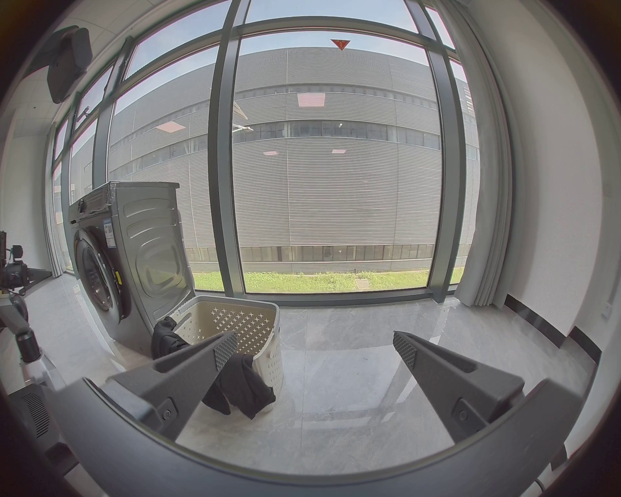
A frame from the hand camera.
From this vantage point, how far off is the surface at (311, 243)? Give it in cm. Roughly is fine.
108 centimetres
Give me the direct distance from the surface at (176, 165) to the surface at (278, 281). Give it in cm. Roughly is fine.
110 centimetres
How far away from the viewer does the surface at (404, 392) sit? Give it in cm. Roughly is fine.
48 centimetres
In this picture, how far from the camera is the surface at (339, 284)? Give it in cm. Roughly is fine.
116 centimetres
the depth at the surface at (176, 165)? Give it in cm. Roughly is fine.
90 centimetres
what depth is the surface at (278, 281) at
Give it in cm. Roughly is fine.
115 centimetres
